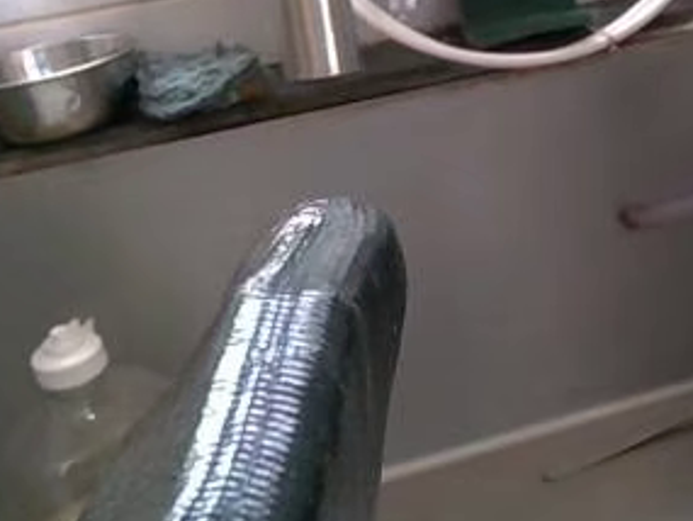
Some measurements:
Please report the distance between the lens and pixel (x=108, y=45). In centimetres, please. 50.9 centimetres
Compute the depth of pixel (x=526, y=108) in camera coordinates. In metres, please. 0.498 metres
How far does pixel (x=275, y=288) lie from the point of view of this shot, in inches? 3.0 inches
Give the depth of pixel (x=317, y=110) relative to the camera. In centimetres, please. 47.9 centimetres
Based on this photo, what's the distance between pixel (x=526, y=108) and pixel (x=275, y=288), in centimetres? 44.1 centimetres
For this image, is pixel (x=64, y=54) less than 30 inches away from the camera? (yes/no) yes
